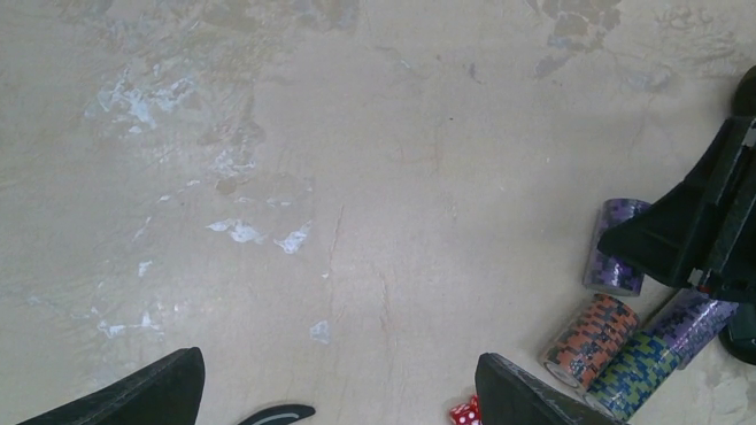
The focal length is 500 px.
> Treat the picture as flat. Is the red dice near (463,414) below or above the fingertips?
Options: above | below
below
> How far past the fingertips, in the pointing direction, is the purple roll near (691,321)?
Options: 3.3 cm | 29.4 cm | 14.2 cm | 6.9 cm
14.2 cm
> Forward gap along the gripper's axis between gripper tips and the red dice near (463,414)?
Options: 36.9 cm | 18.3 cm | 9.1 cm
9.1 cm
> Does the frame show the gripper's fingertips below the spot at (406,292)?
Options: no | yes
yes
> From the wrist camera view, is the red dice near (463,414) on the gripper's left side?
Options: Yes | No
No
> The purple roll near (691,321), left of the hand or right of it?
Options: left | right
right
